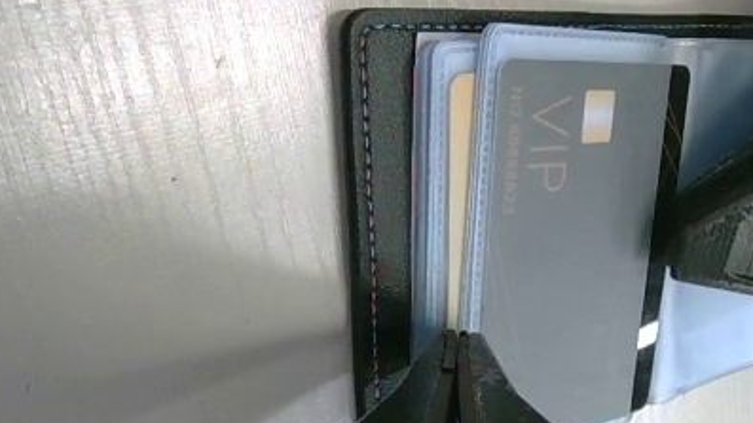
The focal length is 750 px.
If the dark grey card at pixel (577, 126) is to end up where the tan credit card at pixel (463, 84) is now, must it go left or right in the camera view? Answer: Left.
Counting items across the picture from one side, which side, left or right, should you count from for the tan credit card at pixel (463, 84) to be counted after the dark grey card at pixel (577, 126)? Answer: Right.
